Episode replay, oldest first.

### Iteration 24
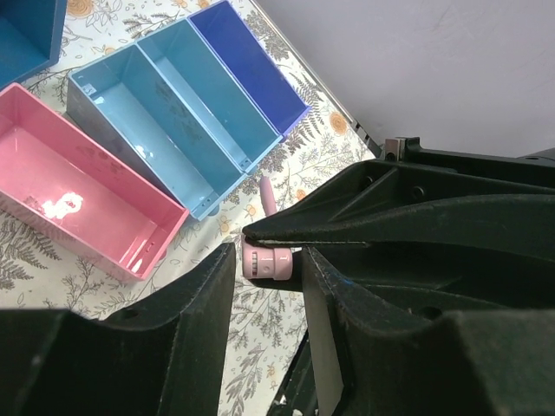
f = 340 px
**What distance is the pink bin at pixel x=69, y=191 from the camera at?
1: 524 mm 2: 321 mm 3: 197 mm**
2

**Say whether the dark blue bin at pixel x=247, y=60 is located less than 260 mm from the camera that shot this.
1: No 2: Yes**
1

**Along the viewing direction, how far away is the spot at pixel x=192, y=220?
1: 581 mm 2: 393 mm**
2


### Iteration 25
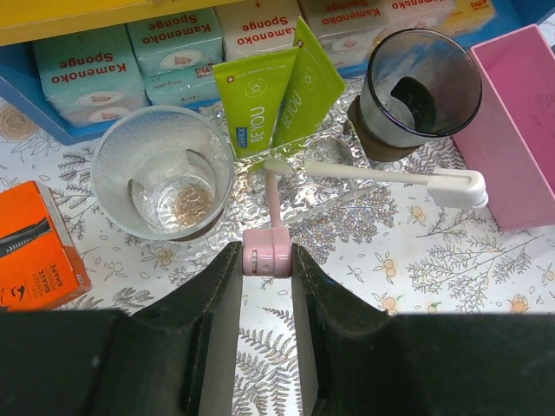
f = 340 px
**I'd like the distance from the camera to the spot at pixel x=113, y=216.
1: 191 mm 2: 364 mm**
1

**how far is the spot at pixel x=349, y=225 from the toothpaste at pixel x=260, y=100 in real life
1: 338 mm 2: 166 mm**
2

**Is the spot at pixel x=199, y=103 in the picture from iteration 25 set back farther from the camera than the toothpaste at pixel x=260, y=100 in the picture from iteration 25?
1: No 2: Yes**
2


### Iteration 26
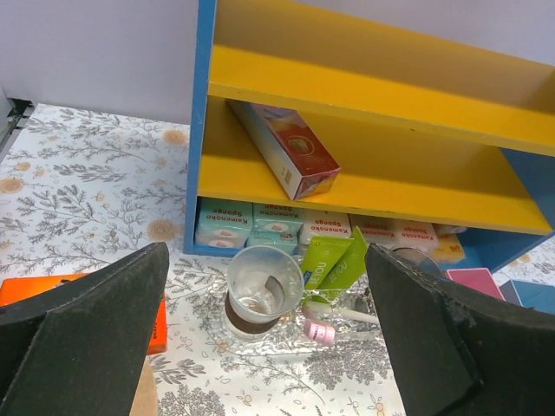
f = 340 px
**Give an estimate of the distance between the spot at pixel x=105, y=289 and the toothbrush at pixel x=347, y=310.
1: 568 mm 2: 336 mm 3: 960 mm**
2

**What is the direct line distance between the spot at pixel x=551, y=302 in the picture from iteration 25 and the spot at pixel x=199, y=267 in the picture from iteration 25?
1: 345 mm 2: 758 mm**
1

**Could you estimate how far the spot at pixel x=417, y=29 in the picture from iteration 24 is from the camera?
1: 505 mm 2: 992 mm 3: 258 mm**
1

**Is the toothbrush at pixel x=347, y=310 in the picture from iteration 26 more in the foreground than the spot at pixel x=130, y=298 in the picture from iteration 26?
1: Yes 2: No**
2

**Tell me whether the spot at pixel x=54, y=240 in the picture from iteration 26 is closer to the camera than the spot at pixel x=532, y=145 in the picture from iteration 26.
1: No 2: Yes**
1

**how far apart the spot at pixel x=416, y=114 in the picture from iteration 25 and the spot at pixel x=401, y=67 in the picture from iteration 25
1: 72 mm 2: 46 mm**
2

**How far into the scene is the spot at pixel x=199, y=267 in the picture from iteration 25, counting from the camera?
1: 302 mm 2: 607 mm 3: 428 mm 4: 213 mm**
1

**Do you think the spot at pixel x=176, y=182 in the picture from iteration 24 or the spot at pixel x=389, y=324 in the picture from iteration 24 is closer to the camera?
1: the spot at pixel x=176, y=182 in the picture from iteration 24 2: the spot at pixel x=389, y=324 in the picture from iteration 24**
2

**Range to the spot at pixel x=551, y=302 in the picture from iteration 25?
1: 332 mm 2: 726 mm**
1

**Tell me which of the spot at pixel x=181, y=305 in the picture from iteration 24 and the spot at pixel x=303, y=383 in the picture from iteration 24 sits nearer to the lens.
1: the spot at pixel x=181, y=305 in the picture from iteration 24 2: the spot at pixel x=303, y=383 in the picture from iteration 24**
1

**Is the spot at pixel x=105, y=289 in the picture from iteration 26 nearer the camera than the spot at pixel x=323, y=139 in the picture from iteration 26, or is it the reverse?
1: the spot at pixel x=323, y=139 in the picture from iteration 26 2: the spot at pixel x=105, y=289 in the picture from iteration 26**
2

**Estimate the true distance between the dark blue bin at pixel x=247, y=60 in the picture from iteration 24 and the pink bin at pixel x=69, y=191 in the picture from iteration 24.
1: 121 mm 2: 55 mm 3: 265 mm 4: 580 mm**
3

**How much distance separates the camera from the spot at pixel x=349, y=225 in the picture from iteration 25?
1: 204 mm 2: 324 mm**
2

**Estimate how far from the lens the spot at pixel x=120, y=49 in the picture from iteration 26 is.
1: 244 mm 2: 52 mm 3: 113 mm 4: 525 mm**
4

